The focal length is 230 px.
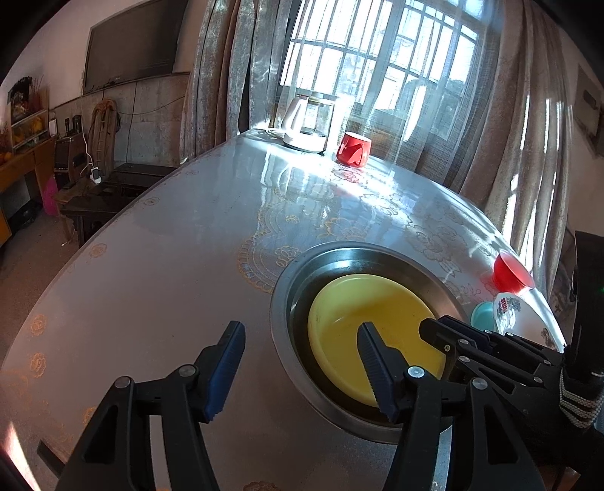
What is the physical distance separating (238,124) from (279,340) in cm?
105.6

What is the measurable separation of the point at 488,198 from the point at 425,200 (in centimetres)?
67.3

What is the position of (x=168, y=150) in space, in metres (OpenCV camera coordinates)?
(-0.815, -0.701, 1.143)

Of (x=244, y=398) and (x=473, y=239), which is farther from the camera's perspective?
(x=473, y=239)

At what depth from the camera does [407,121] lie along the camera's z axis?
84.7 cm

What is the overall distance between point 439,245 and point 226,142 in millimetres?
591

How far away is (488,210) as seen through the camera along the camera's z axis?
0.840 m

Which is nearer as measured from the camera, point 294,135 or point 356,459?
point 356,459

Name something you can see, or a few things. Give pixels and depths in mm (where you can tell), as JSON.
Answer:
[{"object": "yellow plate", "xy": [374, 325]}, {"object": "wide steel basin", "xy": [287, 287], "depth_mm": 157}]

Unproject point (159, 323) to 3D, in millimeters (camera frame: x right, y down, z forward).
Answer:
(-118, 50, 164)

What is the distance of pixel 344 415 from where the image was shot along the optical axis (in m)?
0.098

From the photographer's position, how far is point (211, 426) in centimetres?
11.8

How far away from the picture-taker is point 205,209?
29.7 cm

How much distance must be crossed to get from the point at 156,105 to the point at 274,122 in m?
0.799

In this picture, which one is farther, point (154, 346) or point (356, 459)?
point (154, 346)

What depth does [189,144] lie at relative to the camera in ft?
3.396

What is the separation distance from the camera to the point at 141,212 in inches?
10.44

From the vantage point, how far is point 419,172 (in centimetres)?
102.1
